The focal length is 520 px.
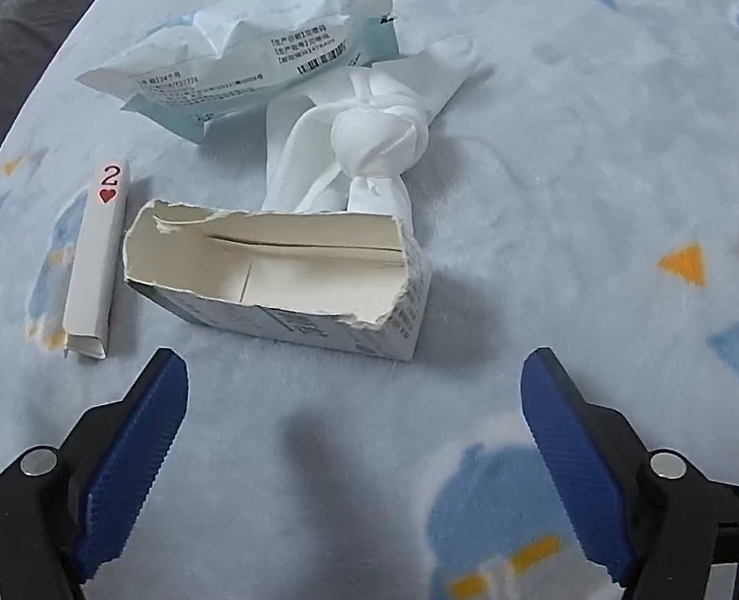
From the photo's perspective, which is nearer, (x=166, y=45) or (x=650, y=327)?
(x=650, y=327)

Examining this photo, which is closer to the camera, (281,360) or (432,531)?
(432,531)

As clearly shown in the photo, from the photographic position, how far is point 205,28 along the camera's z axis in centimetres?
15.1

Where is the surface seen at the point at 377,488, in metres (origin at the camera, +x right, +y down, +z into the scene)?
(0.002, 0.050, 0.129)

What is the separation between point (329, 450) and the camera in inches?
5.37

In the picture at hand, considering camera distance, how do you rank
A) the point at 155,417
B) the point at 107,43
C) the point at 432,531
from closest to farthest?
the point at 155,417 → the point at 432,531 → the point at 107,43

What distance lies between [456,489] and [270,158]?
0.133 metres

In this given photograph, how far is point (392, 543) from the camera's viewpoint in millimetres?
121

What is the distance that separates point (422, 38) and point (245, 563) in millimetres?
214

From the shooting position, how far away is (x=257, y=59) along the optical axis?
15.6 centimetres

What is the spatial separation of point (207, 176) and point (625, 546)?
192mm

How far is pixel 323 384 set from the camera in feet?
0.479

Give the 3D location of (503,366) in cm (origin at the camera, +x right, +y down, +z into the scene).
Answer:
(3.6, 1.8, 13.6)

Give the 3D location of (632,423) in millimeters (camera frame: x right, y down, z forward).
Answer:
(68, 34, 119)

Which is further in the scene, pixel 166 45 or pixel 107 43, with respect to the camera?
pixel 107 43

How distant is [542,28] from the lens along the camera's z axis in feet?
0.635

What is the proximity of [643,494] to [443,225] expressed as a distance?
10.7cm

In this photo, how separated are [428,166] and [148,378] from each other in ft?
0.385

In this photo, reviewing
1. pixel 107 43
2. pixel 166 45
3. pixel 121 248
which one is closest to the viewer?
pixel 166 45

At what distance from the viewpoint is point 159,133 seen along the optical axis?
0.732 feet

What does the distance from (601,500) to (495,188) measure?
0.366 ft

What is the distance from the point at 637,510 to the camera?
69 mm

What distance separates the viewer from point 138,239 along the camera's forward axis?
14.0 cm
